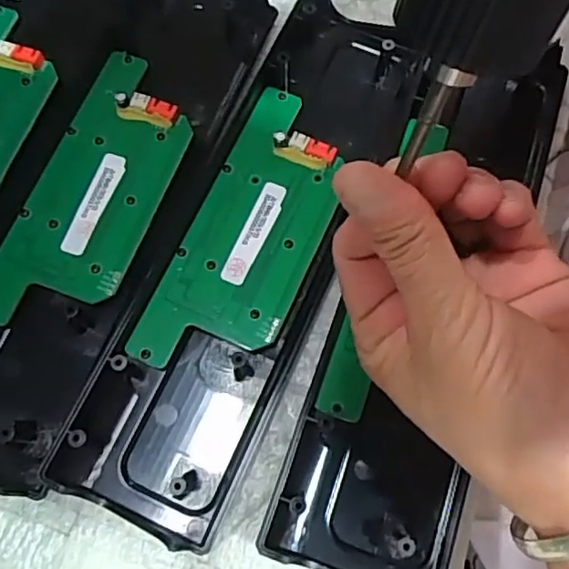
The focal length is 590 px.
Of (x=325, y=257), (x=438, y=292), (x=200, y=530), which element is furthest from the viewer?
(x=325, y=257)

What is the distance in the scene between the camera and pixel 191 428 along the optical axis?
0.238 m

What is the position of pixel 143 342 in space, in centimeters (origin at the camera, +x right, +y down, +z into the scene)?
(-5.8, 2.4, 24.1)

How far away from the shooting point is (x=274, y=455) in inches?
9.45

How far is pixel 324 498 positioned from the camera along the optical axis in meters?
0.232

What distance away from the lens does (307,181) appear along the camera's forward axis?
26.3 cm

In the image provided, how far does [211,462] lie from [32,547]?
0.075 m

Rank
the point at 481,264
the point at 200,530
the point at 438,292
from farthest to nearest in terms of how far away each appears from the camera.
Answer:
the point at 200,530 → the point at 481,264 → the point at 438,292

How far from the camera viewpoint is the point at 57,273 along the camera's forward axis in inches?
9.84

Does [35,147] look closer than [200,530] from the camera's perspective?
No

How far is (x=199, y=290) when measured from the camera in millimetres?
247

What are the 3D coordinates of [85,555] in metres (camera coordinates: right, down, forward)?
(-0.076, 0.104, 0.229)

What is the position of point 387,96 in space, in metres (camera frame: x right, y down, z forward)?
(0.051, -0.092, 0.286)

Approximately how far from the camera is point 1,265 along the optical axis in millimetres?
249

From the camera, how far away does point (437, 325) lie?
0.153 m

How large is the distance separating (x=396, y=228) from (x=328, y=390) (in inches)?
3.93

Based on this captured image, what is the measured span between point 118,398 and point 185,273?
0.058 m

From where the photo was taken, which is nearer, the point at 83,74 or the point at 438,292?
the point at 438,292

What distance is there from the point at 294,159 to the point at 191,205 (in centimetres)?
5.1

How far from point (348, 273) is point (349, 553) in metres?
0.111

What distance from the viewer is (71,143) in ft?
0.880

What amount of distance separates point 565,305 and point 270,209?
128mm

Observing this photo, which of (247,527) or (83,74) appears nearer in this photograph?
(247,527)
